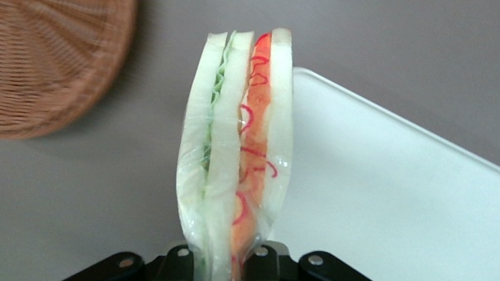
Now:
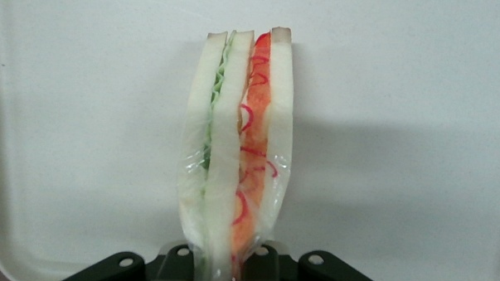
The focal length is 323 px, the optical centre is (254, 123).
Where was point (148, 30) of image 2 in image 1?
[338, 159]
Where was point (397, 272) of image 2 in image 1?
out of view
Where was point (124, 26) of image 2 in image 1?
[326, 152]
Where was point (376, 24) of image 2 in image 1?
[458, 206]
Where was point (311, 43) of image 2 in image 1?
[420, 201]
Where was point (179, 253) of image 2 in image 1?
on the gripper
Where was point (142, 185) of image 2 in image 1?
[289, 234]
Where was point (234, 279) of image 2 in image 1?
moved
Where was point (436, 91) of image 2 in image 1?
[472, 251]
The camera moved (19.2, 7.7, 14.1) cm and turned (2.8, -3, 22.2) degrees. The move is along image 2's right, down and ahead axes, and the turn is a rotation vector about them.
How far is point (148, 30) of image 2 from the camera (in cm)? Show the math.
Same point in image 1: (338, 159)
Lens distortion: small
Corrected for the turn = (338, 159) rotated by (-2.8, 3, -22.2) degrees = (367, 137)
Parallax in x = 367 − 148 = 219 px
Pixels from centre = 367 − 254 = 113 px
Depth = (focal length × move right − pixels from centre × move ahead) / parallax = (323 × 19.2 − 113 × 14.1) / 219 = (6201.6 − 1593.3) / 219 = 4608.3 / 219 = 21.0 cm
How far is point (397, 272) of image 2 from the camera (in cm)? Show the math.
Same point in image 1: out of view, so can't triangulate
Depth by eye ≈ 23.6 cm
